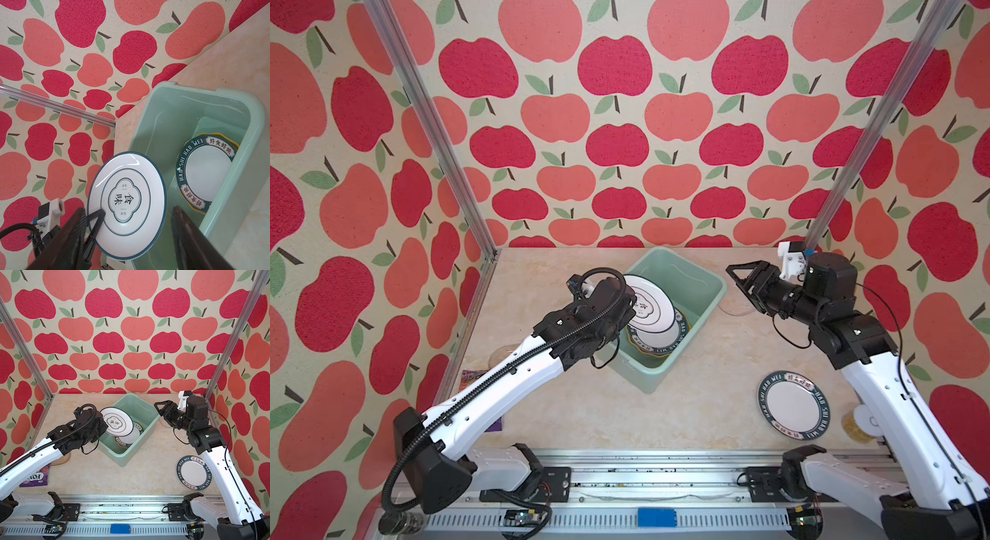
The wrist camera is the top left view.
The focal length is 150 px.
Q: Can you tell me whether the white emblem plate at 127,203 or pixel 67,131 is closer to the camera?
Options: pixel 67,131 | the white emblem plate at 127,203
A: the white emblem plate at 127,203
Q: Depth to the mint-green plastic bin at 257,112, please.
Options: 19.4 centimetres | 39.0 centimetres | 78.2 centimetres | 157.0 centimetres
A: 19.4 centimetres
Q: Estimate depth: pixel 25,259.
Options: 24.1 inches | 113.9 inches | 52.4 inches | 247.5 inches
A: 24.1 inches
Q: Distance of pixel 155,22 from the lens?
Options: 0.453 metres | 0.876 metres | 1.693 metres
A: 0.453 metres
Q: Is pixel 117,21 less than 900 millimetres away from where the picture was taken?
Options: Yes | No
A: Yes
